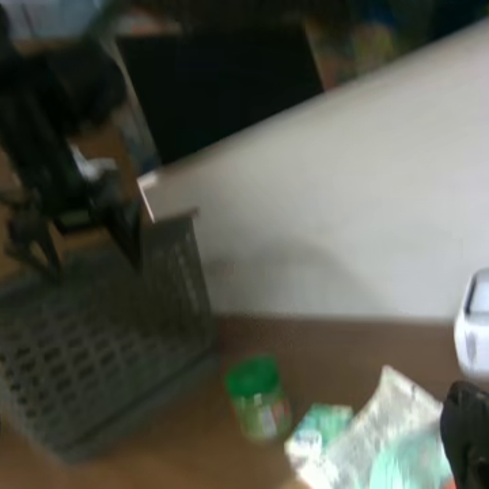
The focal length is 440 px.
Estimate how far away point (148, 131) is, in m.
1.194
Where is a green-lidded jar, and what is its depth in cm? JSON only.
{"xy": [253, 385], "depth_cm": 52.9}
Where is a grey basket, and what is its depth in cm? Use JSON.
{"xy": [93, 345], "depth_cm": 64.4}
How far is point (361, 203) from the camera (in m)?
0.713
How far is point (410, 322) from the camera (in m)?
0.702
